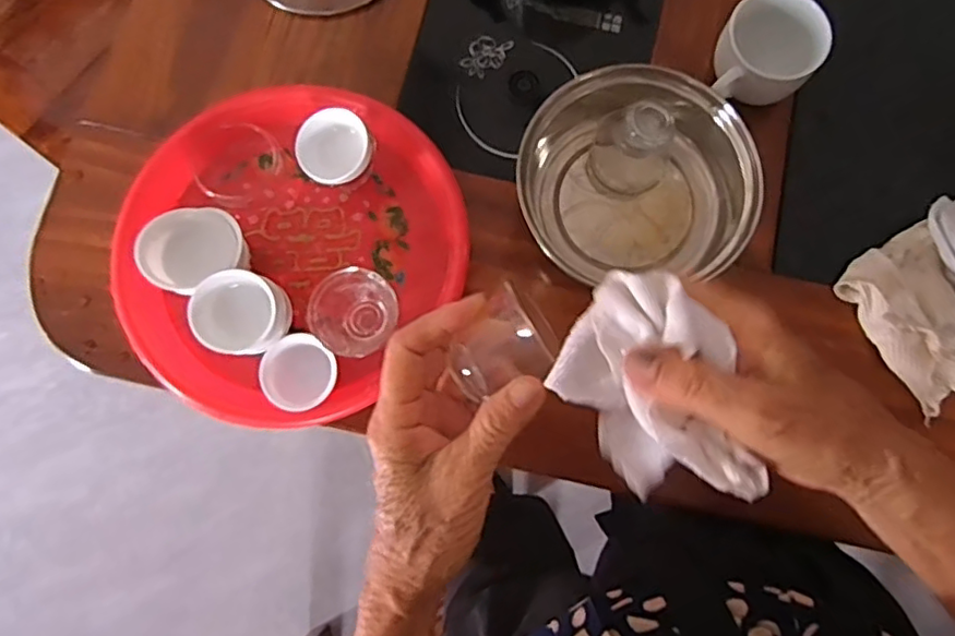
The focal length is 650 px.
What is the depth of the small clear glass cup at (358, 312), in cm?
48.2
